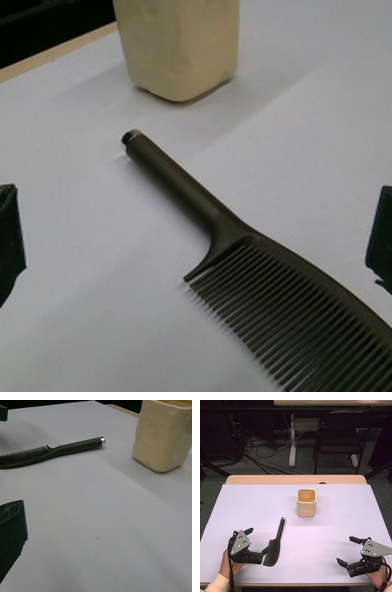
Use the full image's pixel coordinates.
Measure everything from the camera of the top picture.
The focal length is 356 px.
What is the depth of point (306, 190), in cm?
21.5
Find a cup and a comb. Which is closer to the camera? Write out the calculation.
Cup: pixel (178, 44), depth ≈ 26.3 cm
Comb: pixel (281, 294), depth ≈ 16.0 cm
Depths: 16.0 < 26.3
Closer to the camera: comb
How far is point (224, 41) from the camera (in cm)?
29.0
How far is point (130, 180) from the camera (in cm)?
24.0
